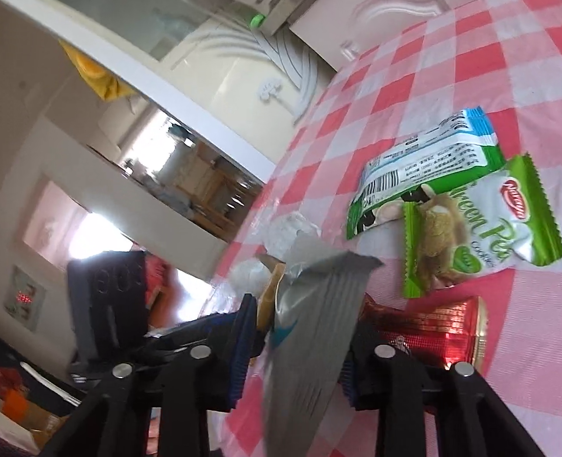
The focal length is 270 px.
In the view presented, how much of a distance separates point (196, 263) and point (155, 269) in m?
1.882

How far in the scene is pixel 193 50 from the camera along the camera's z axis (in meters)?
0.508

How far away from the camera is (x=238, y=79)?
0.564 m

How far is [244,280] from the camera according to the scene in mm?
223

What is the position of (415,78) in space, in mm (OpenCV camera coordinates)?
(143, -164, 231)

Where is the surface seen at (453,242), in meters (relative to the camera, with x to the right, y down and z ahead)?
(0.076, 0.006, 0.101)

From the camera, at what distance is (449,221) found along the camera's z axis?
0.105m

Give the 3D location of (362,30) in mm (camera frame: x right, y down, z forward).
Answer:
(156, -395, 406)

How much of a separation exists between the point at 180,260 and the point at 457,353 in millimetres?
2595

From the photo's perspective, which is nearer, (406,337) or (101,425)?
(101,425)

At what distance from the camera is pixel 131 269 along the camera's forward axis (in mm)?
208

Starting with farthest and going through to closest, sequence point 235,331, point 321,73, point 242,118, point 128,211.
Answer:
point 128,211 > point 321,73 > point 242,118 > point 235,331

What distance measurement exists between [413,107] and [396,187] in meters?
0.113

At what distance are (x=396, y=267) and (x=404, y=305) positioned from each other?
0.086 ft

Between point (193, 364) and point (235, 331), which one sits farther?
point (235, 331)

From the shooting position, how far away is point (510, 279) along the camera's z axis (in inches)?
3.29

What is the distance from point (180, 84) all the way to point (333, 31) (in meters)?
0.352

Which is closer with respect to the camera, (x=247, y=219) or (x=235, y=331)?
(x=235, y=331)

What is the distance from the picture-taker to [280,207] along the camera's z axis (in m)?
0.332

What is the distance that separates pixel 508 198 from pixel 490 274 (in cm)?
3.6

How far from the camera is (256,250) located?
0.324 m

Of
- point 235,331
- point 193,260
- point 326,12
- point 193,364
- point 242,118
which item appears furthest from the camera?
point 193,260

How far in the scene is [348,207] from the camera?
0.217 meters
